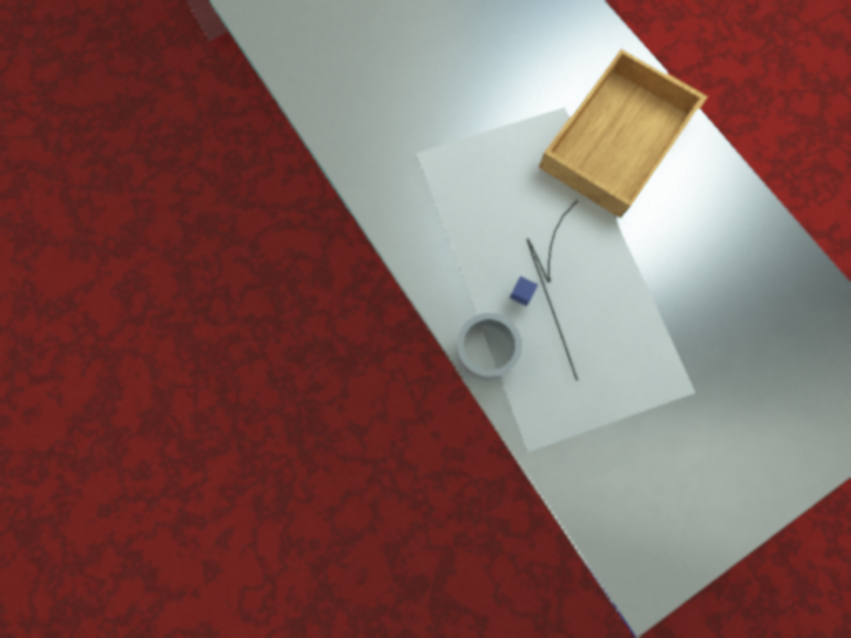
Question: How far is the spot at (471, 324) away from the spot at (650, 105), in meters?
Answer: 0.510

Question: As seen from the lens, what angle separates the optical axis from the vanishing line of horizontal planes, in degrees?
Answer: 77

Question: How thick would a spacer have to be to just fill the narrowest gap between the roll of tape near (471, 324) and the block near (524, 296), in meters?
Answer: 0.043

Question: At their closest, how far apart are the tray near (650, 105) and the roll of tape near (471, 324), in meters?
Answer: 0.260

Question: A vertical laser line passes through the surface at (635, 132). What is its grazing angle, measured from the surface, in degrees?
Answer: 90

